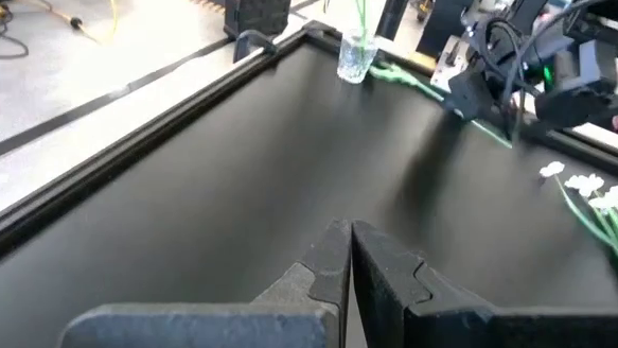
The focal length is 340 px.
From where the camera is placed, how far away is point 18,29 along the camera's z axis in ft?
6.435

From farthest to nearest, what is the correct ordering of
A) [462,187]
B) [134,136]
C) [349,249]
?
[462,187] > [134,136] > [349,249]

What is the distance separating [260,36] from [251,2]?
1855 mm

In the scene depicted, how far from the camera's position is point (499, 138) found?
614 mm

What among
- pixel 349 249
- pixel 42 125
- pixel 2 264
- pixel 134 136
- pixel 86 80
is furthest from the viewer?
pixel 86 80

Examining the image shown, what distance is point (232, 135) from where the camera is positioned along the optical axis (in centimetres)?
47.4

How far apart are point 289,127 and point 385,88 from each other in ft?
0.806

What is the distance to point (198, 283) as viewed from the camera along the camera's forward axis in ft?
1.046

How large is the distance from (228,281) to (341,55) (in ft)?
1.472

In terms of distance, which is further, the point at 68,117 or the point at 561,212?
the point at 68,117

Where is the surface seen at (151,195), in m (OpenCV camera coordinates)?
(-0.172, 0.024, 0.378)

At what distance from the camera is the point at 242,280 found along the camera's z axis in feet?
1.080

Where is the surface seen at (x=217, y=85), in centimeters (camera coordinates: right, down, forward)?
(-14.0, -13.6, 53.1)

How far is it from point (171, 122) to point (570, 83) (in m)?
0.466

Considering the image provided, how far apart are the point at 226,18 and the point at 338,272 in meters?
2.548

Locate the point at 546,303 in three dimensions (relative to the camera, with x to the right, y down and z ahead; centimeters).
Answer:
(27.0, 14.8, 37.8)

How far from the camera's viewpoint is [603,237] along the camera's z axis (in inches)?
18.45

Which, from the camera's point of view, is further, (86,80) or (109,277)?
(86,80)

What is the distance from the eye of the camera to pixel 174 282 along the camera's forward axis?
31.5cm

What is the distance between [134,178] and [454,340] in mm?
409

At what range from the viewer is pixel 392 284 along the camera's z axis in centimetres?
6.5

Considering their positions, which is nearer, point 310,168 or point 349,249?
point 349,249

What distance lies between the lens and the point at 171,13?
247.3 cm
